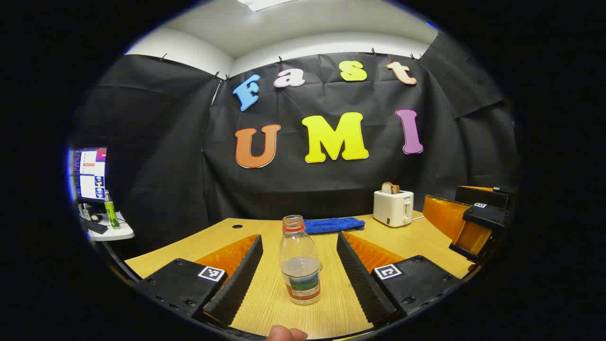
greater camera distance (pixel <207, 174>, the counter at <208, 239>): Pixel <207, 174>
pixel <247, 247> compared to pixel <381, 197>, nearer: Pixel <247, 247>
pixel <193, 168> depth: 78.4 centimeters
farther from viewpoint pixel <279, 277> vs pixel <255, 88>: Pixel <255, 88>
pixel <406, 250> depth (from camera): 32.7 centimeters
